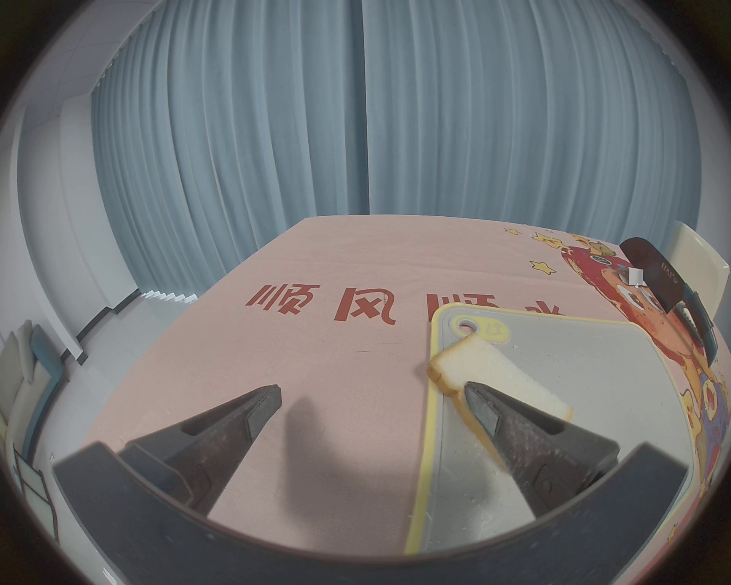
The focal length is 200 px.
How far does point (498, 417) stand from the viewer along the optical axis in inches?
2.41

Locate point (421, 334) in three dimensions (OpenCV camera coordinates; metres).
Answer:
(0.040, 0.029, 0.135)

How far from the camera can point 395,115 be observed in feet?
2.14

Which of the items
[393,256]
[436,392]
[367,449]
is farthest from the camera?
[393,256]

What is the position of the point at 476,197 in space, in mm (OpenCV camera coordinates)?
(502, -435, 773)

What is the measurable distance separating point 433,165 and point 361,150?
0.32 metres

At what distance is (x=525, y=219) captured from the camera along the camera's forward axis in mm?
770

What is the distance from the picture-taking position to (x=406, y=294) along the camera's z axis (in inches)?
6.94

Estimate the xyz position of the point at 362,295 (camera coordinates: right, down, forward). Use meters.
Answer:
(-0.003, 0.002, 0.179)

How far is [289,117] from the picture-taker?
68.7cm

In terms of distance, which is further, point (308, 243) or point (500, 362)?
point (308, 243)

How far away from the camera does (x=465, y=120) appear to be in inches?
23.35

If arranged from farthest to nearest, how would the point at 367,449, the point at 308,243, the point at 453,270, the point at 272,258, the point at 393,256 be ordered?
the point at 308,243, the point at 272,258, the point at 393,256, the point at 453,270, the point at 367,449

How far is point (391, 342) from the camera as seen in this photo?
0.13 metres

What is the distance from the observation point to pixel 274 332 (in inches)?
5.72

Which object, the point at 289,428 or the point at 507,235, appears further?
the point at 507,235

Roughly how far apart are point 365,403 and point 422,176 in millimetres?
910

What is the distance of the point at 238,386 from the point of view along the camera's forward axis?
0.11 meters

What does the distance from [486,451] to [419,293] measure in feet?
0.43

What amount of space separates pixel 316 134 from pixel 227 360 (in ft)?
3.15

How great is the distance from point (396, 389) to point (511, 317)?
0.370 feet

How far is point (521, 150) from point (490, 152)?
0.513 ft
